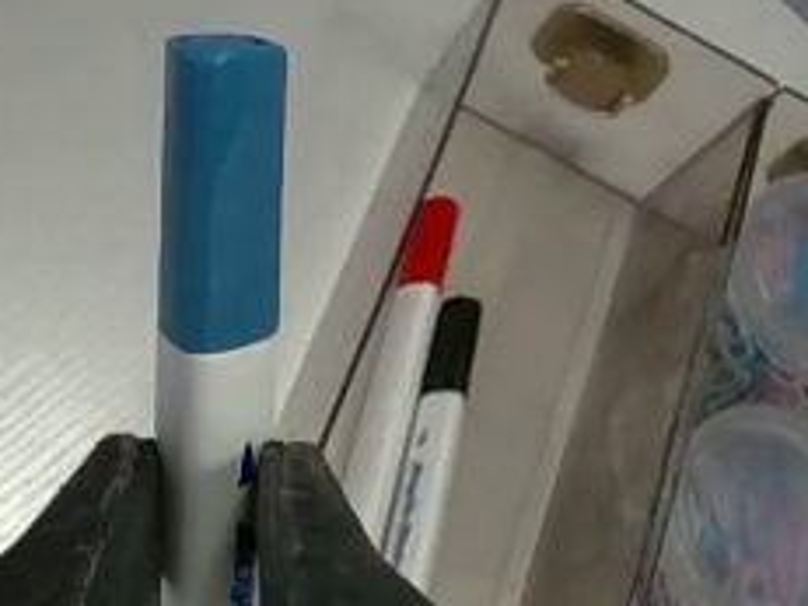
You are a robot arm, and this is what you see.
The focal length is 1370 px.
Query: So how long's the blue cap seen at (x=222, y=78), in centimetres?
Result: 3.1 centimetres
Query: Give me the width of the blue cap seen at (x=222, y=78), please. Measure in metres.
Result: 0.012 metres
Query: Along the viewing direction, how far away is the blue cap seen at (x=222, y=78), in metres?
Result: 0.131 metres
